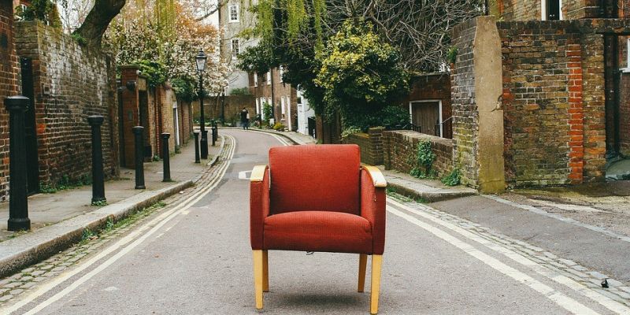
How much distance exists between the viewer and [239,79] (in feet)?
240

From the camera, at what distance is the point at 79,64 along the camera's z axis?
51.8ft

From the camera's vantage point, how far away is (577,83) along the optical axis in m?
11.8

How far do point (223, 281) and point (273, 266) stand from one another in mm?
786

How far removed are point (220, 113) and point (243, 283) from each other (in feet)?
215

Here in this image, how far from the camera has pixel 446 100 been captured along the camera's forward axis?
70.4 feet

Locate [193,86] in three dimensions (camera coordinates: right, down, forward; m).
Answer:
(-7.37, -4.32, 41.69)

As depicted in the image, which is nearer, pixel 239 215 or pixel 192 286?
pixel 192 286

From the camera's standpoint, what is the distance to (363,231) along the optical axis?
4.88 metres

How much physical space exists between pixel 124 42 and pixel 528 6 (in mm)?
21375

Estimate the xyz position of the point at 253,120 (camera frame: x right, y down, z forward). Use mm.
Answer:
(-6145, -3718, 68375)

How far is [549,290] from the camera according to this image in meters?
5.50

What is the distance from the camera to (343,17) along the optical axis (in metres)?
24.6

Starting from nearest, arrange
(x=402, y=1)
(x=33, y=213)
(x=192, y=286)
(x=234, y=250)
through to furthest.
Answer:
1. (x=192, y=286)
2. (x=234, y=250)
3. (x=33, y=213)
4. (x=402, y=1)

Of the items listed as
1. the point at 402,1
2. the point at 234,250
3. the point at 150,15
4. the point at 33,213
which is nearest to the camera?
the point at 234,250

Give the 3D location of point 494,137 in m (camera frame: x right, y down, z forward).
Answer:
(3.03, -0.34, 11.59)

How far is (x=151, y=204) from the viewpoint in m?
12.8

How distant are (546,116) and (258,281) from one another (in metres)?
8.22

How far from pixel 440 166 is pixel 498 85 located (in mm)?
2771

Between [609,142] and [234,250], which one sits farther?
[609,142]

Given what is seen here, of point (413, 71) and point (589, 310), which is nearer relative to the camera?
point (589, 310)

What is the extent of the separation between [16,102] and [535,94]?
321 inches

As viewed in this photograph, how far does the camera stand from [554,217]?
8.83 m
